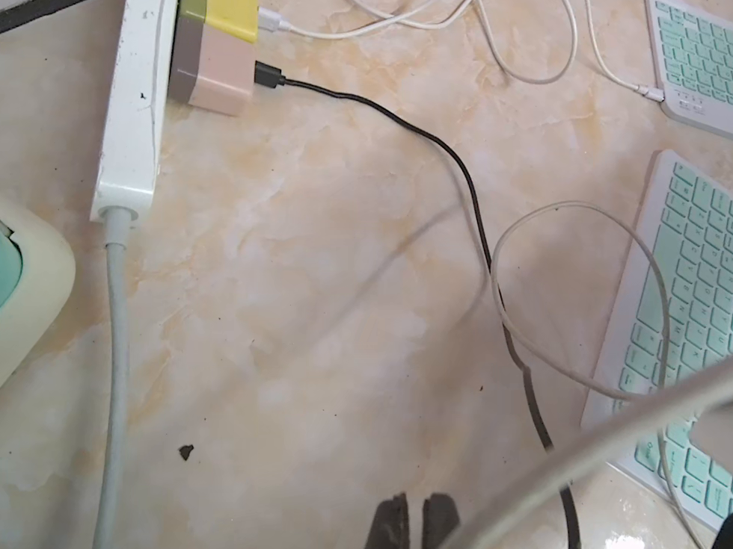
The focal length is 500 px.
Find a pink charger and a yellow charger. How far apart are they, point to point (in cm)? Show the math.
Pink charger: pixel (211, 77), depth ≈ 28.7 cm
Yellow charger: pixel (228, 7), depth ≈ 30.8 cm
Difference in the image plane ≈ 4.7 cm
Depth difference = 30.8 − 28.7 = 2.1 cm
Total distance = √(difference in the image plane² + depth difference²) = √(4.7² + 2.1²) = 5.1 cm
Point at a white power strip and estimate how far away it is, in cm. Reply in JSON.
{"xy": [141, 50], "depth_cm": 26.5}
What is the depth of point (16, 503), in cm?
21.0
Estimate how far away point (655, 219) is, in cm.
38.6
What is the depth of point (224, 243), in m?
0.280
